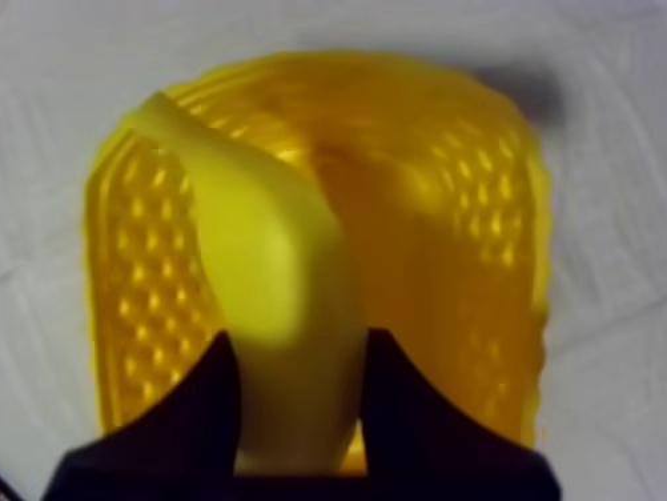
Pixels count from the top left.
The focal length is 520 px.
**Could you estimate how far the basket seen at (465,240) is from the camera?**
Around 25.5 cm.

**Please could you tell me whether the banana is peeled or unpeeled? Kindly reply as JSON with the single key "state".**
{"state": "unpeeled"}

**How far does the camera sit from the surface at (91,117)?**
29.9 cm from the camera.

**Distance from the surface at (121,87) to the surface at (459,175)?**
Looks like 21.2 cm.

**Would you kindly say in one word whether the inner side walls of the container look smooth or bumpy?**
Bumpy

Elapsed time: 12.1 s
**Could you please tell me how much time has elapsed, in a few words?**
12.1 s

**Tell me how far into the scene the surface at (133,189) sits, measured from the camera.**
Around 21.1 cm.

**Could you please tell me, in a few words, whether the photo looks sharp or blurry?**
Rather blurry

